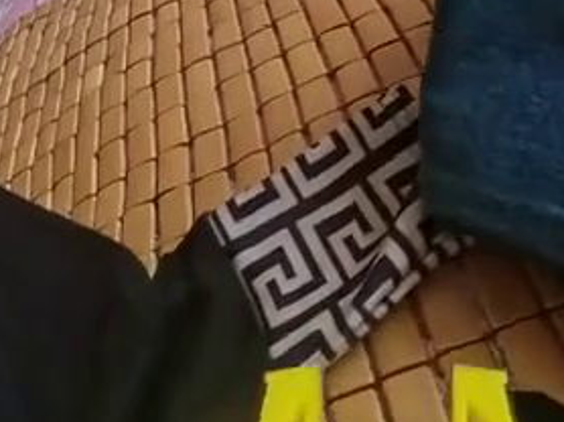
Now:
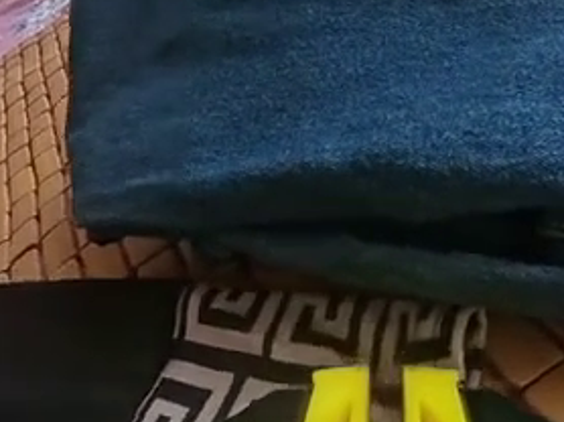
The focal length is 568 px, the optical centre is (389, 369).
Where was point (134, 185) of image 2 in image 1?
[551, 213]
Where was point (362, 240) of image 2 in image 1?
out of view
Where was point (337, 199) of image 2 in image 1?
out of view
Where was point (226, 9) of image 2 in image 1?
out of view
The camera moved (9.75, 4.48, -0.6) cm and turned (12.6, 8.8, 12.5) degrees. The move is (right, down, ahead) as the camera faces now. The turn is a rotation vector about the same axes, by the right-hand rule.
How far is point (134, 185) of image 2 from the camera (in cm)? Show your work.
Match in image 1: (551, 213)
Lens distortion: too large to triangulate
Depth ≈ 16.4 cm
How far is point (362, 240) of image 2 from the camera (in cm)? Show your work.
Match in image 1: out of view, so can't triangulate
Depth ≈ 15.1 cm
